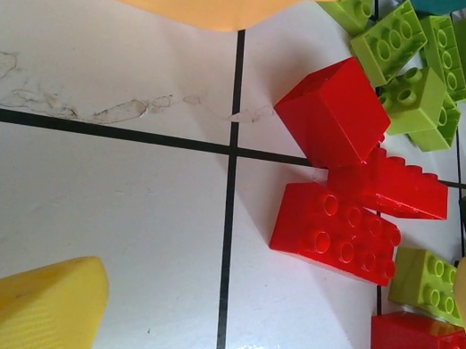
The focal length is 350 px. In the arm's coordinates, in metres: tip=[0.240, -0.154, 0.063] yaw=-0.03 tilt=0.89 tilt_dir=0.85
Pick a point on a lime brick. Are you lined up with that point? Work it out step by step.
Lime brick: at (423, 282)
Going straight down, the gripper lands at: (190, 253)
Error right in the picture ≈ 0.130 m
Error up in the picture ≈ -0.022 m
Picture right, in the arm's axes = (cos(yaw), sin(yaw)) = (cos(-0.03), sin(-0.03)) = (1.000, -0.030)
Picture up, in the arm's axes = (-sin(yaw), cos(yaw)) = (0.030, 1.000)
Move = error right × picture right + error up × picture up = 0.130 × (1.000, -0.030) + (-0.022) × (0.030, 1.000) = (0.129, -0.026) m
New position = tip + move = (0.240, -0.154) + (0.129, -0.026) = (0.369, -0.180) m
Distance to move = √(0.129² + (-0.026)²) = 0.132 m
Lined up (within 0.02 m)? 0.132 ≥ 0.02, so no
